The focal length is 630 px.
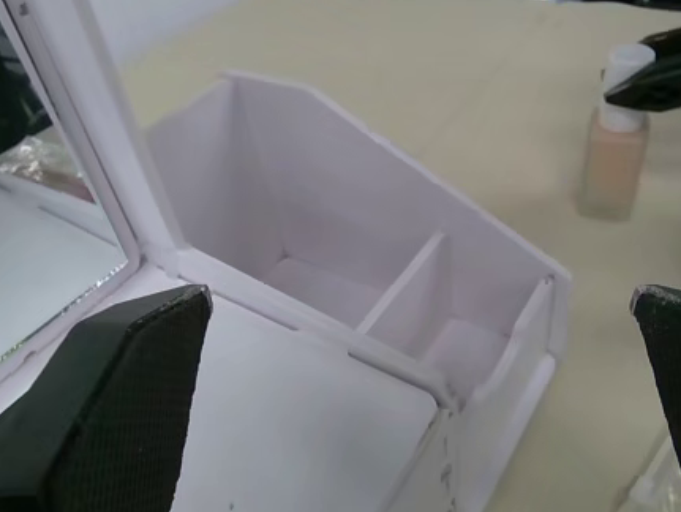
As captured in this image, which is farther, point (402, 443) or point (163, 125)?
point (163, 125)

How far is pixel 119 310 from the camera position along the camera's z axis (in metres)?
0.08

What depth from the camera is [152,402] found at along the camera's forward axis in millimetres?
77

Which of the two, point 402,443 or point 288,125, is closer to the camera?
point 402,443

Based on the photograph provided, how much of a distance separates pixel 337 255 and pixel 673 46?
0.22m

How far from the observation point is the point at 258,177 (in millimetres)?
344

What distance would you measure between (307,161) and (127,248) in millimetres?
122

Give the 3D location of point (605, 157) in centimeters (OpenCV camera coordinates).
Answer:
(16.2, -6.1, 37.1)

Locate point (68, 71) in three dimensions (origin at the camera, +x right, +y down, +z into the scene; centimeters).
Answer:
(-8.4, -5.7, 19.2)

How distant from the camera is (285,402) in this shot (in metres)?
0.19

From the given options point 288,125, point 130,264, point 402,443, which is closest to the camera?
point 402,443

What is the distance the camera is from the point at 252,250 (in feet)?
1.17

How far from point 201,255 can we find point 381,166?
109 mm

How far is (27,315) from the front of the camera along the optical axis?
0.22 m

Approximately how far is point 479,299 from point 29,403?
0.27 metres

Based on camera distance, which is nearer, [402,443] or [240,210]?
[402,443]

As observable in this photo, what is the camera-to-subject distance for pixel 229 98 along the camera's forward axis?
1.054ft

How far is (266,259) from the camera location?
1.205ft

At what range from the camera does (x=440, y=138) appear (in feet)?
1.69

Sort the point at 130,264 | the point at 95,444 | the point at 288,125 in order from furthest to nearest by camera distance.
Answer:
the point at 288,125 → the point at 130,264 → the point at 95,444

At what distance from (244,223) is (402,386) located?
18.7 cm

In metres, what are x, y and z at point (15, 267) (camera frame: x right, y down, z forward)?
(-0.124, 0.004, 0.238)

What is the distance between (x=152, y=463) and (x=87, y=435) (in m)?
0.02
